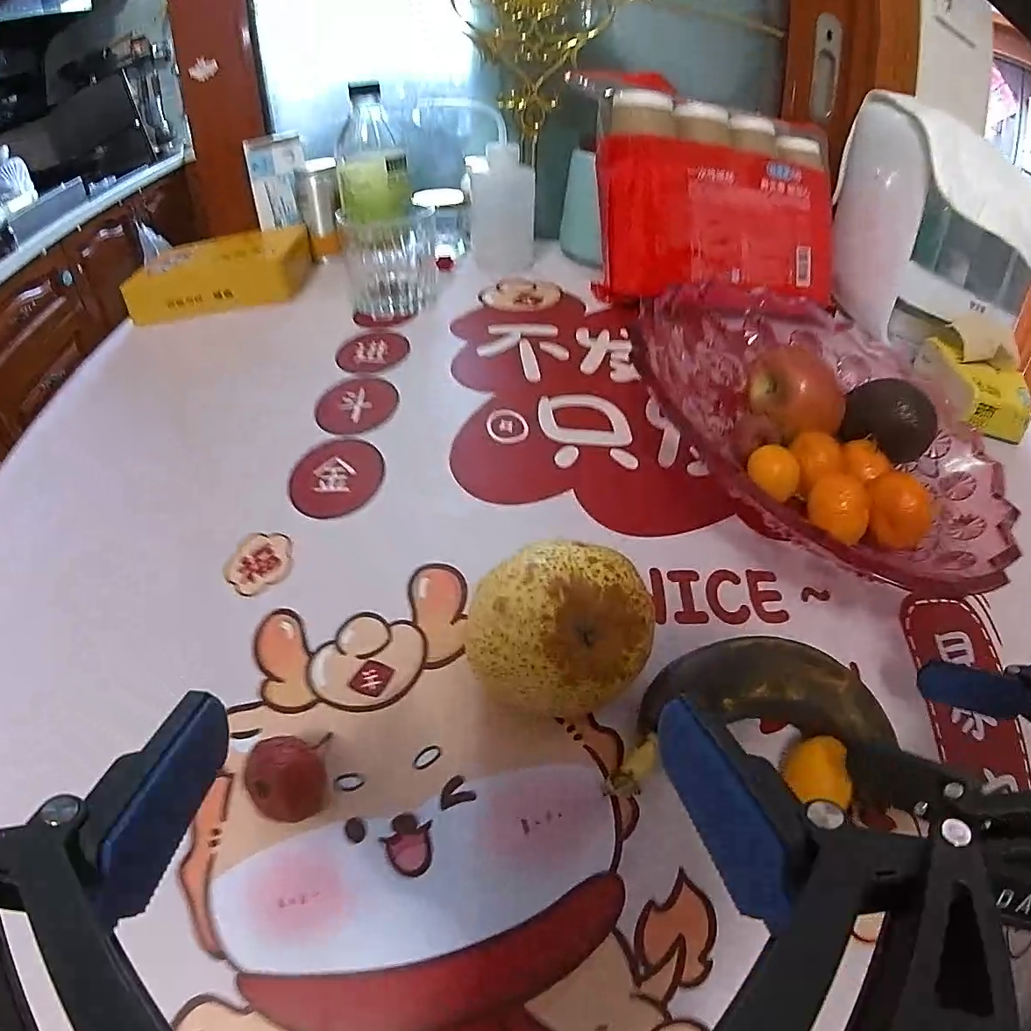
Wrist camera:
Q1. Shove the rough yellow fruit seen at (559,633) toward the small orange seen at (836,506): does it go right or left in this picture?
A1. Right

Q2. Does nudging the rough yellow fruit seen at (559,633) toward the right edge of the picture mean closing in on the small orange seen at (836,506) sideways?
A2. Yes

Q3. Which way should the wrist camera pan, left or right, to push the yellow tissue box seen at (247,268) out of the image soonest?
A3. Right

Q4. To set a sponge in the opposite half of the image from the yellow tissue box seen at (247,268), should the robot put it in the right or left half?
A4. Right

